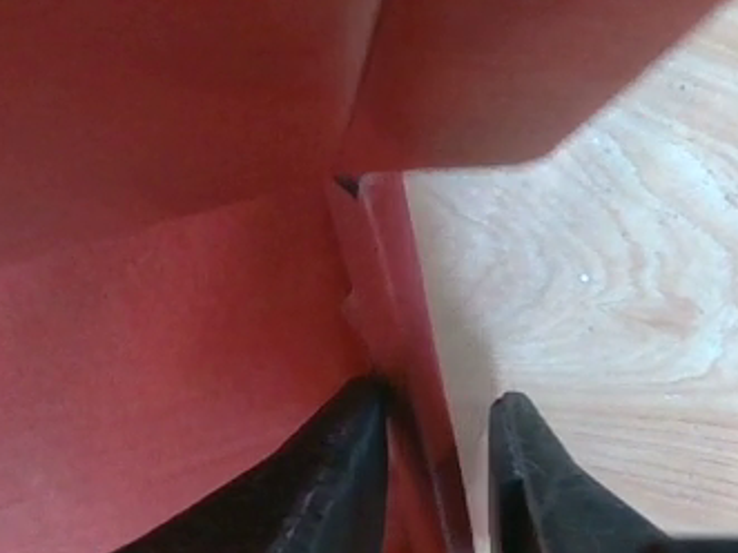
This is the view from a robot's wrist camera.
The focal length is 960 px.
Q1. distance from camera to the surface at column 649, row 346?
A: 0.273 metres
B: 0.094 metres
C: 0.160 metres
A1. C

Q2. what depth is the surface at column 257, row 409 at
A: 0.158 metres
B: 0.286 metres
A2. A

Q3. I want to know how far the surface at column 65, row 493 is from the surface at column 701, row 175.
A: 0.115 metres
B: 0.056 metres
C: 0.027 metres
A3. A

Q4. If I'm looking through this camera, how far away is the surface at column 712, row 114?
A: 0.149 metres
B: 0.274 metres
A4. A

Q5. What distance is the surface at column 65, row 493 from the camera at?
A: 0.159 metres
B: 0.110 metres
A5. A

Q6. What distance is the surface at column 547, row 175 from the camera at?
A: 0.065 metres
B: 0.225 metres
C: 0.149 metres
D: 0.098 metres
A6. C

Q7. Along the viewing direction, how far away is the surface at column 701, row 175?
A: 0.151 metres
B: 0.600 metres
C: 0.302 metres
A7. A

